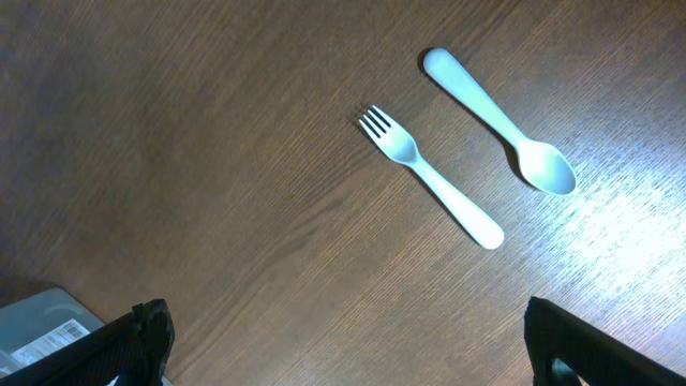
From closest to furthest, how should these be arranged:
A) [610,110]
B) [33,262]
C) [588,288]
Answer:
[610,110]
[588,288]
[33,262]

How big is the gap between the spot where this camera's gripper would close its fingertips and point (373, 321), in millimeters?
246

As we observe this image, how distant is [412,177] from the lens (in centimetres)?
30.0

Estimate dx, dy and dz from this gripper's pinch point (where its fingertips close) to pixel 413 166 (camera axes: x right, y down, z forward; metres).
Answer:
(0.062, -0.056, 0.198)

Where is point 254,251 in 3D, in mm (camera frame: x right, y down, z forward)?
(-79, 55, 322)

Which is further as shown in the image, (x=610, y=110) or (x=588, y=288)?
(x=588, y=288)

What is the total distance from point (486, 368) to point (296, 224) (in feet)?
0.726

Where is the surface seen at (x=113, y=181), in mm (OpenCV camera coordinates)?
(-213, -9, 324)

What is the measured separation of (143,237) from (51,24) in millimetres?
205

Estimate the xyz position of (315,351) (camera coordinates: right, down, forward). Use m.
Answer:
(-0.023, 0.153, 0.333)

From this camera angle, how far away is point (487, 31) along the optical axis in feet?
0.911

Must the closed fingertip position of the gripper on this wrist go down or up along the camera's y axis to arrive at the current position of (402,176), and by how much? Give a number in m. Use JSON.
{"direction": "up", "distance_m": 0.048}

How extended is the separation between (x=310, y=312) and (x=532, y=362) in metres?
0.257

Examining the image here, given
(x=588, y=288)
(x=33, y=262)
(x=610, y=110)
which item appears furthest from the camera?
(x=33, y=262)

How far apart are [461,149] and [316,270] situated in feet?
0.547

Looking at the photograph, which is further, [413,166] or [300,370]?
[300,370]

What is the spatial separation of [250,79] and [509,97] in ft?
0.715

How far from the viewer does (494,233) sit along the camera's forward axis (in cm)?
29.5

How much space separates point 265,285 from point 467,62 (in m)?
0.264

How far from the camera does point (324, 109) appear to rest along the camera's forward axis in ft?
0.977

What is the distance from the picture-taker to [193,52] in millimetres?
299

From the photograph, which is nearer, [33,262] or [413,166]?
[413,166]

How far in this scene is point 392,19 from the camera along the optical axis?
282 mm

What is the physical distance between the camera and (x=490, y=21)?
0.276 meters

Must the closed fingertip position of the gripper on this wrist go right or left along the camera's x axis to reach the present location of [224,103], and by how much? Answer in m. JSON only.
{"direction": "left", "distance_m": 0.101}

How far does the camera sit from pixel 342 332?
0.328 meters

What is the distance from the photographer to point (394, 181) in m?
0.302
